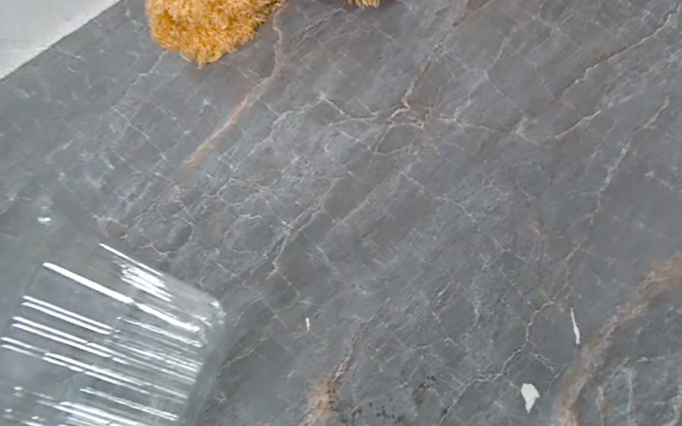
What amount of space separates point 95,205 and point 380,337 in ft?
0.673

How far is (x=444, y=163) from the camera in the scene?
29.9 centimetres

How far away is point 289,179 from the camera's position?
338mm

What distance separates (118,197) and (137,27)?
129 millimetres

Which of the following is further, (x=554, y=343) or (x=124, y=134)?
(x=124, y=134)

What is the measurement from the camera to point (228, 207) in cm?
34.8

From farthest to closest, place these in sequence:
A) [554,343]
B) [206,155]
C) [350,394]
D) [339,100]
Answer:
[206,155] → [339,100] → [350,394] → [554,343]

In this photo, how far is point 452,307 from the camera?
0.262m

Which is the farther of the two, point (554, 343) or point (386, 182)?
point (386, 182)

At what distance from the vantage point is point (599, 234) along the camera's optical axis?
0.246m

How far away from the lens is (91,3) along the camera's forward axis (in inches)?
18.97

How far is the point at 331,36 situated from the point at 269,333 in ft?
0.574

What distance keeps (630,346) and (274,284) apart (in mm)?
178

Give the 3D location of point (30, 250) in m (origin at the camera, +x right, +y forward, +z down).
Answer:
(-0.174, 0.398, 0.024)

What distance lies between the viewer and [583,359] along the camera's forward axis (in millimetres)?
224

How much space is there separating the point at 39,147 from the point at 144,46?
0.089 meters

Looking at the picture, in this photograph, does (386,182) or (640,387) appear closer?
(640,387)

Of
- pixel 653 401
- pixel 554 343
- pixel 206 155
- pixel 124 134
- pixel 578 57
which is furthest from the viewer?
pixel 124 134

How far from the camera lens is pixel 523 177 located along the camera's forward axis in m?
0.276

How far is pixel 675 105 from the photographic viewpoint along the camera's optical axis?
257mm

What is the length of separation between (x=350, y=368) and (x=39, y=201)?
0.792 ft

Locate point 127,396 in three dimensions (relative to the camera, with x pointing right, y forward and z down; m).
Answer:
(-0.102, 0.319, 0.087)

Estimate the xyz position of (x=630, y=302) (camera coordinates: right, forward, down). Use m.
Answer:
(0.124, 0.226, 0.035)
